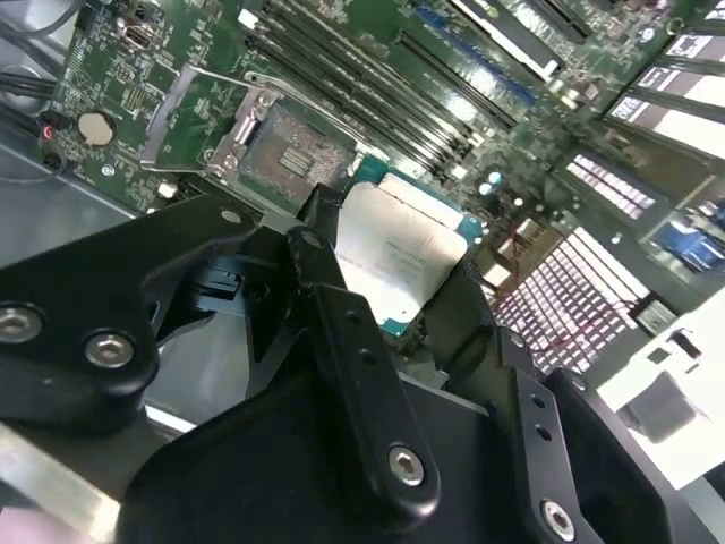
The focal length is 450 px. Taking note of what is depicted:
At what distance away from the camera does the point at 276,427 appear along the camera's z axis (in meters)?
0.07

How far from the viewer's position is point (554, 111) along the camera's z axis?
11.00 inches

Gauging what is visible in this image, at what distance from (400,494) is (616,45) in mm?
297

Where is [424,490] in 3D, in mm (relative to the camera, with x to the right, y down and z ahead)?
(9, 31, 62)

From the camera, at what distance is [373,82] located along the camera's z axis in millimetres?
269

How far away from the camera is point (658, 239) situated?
20.1cm

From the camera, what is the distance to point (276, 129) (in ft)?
0.92

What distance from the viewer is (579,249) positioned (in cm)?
26.7

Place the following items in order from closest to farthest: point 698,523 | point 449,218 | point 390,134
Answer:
point 698,523
point 449,218
point 390,134

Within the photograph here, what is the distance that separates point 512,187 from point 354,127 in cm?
11.5

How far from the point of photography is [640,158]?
231mm

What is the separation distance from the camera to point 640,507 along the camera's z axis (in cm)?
8.7

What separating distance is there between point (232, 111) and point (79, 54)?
91 millimetres

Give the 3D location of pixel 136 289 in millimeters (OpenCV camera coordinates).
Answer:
(-38, 3, 75)

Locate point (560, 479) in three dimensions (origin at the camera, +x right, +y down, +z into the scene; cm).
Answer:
(3.4, 3.6, 7.7)

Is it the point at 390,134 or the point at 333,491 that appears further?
the point at 390,134

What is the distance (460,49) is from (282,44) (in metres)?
0.10

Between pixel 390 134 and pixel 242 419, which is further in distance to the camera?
pixel 390 134

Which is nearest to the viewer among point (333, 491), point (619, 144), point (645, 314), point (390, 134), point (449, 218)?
point (333, 491)

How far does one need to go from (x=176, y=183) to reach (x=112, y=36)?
0.289ft

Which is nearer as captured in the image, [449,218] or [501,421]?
[501,421]

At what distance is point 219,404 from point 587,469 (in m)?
0.18

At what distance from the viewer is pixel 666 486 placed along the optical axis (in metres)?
0.09
